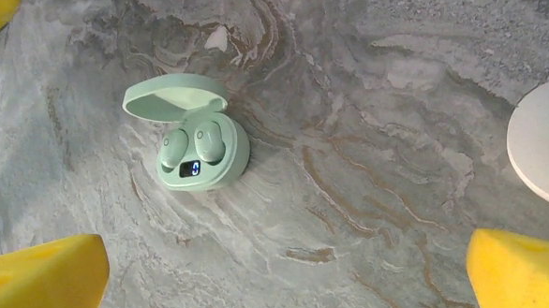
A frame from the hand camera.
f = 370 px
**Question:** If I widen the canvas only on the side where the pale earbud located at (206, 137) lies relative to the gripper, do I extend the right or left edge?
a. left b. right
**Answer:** a

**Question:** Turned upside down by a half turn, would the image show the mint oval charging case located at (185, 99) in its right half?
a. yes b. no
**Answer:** a

